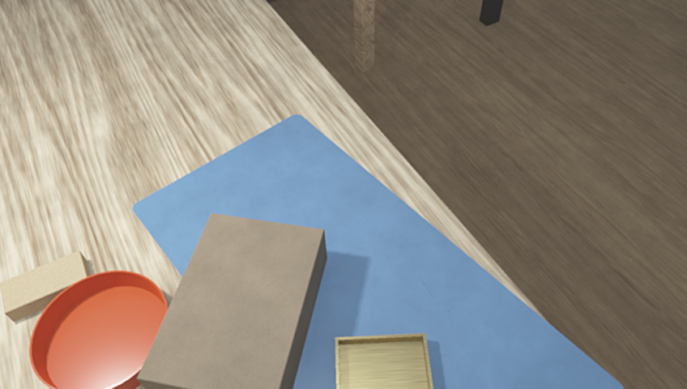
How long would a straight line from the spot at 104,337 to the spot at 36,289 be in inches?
approximately 3.7 inches
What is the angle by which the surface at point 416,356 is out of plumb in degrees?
approximately 90°
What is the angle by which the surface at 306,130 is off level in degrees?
approximately 0°
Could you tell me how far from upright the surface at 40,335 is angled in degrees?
approximately 6°
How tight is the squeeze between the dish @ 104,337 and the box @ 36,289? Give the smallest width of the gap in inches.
approximately 0.2 inches
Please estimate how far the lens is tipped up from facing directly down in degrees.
approximately 40°
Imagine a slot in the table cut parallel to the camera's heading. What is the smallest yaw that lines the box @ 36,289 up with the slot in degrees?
approximately 64°
